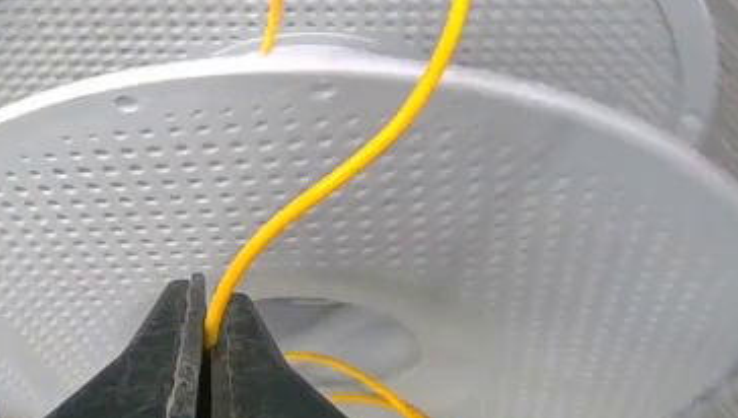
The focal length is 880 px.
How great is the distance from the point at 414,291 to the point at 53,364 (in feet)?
0.281

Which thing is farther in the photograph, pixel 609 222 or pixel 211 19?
pixel 211 19

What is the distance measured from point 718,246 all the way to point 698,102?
0.046 m

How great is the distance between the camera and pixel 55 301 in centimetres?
17.3

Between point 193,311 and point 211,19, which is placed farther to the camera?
point 211,19

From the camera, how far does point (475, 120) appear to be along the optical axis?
0.137 metres

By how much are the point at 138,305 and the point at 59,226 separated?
28mm

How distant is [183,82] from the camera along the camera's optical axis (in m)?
0.126

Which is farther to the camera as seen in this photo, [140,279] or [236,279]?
[140,279]

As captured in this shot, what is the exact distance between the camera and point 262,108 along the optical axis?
131 mm

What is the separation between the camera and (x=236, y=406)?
0.092m

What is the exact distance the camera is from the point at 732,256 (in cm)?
16.4

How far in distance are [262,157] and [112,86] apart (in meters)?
0.026

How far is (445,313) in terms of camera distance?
18.0 centimetres

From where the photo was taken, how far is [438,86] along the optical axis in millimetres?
131

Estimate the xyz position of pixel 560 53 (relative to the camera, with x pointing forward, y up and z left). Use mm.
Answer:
(189, 32, -38)

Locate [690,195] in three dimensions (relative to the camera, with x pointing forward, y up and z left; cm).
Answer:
(15.3, 0.2, -5.1)

